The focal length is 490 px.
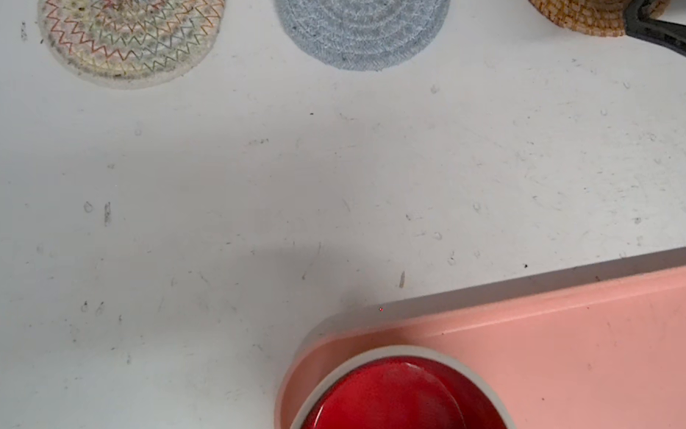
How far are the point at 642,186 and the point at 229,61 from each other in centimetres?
24.9

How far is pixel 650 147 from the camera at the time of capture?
0.277m

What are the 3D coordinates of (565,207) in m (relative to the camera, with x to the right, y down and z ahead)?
(0.126, -0.004, 0.269)

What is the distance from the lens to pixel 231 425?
248mm

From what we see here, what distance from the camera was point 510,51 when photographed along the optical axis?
0.958 ft

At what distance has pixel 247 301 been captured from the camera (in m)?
0.261

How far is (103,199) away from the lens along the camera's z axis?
0.275 m

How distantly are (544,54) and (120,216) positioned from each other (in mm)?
258

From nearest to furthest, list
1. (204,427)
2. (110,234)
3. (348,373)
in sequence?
(348,373)
(204,427)
(110,234)

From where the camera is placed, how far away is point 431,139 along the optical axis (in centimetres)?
28.0

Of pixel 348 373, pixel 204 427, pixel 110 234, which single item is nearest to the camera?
pixel 348 373

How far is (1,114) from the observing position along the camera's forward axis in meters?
0.287

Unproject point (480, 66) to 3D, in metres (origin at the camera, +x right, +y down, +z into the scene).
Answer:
(0.084, -0.084, 0.290)

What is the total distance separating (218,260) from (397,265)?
0.094 m

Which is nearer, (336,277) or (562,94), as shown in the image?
(336,277)

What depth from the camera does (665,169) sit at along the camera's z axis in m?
0.273

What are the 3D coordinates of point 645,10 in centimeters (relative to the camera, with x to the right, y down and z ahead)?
(15.0, -9.4, 22.8)

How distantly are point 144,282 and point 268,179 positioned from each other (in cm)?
8.0

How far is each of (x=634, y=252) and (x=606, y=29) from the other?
130 mm

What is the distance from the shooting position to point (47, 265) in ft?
0.879

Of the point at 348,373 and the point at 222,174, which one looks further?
the point at 222,174

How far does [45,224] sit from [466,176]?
0.225m
